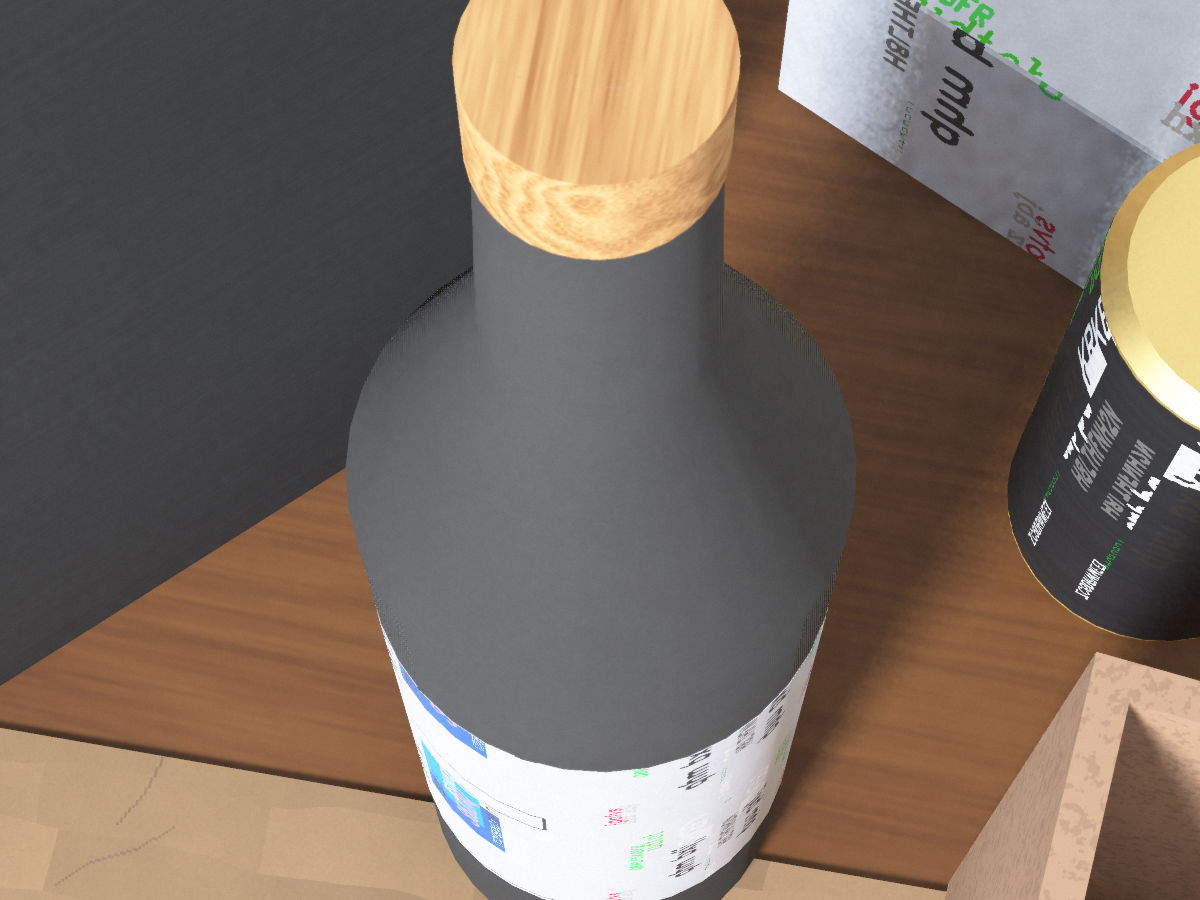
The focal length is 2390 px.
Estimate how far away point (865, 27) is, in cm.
54.3
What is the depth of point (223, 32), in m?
0.380
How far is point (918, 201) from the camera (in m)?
0.582
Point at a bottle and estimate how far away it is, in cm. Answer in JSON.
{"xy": [601, 472], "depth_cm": 30.7}
